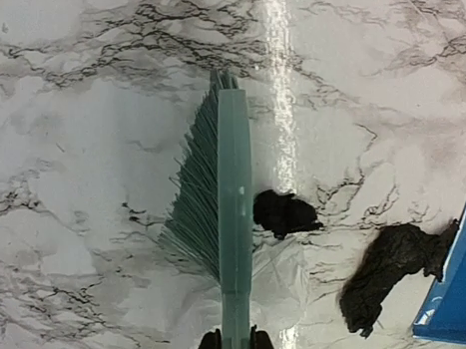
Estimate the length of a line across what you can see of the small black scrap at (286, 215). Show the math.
Actual size ≈ 2.6 cm
Opposite edges: (274, 234), (298, 198)
Size in the image = √((298 − 274)² + (234 − 198)²) = 43 px
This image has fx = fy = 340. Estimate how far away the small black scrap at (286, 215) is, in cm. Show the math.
Depth = focal length × actual size ÷ size in the image = 340 × 2.6 ÷ 43 = 20.6 cm
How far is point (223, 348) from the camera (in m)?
0.081
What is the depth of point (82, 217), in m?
0.201
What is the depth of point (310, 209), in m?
0.196
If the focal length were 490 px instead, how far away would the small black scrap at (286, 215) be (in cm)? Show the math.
Depth = focal length × actual size ÷ size in the image = 490 × 2.6 ÷ 43 = 29.6 cm
